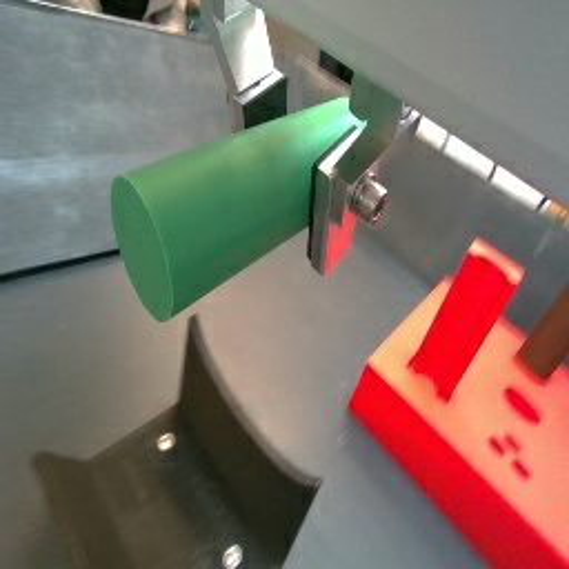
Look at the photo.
What distance is the spot at pixel x=443, y=503 from the camera at?
Answer:
As far as I can tell, the spot at pixel x=443, y=503 is 0.289 m from the camera.
Is the separation between the spot at pixel x=225, y=378 and the camera under 0.2 m? (Y/N)
Answer:
N
Tell me the distance between the spot at pixel x=225, y=378 and the spot at pixel x=18, y=363.
Answer:
In the real scene, the spot at pixel x=225, y=378 and the spot at pixel x=18, y=363 are separated by 0.161 m, point to point.
Estimate the distance from the camera to the spot at pixel x=118, y=41.
Answer:
From the viewpoint of this photo, the spot at pixel x=118, y=41 is 0.413 m away.
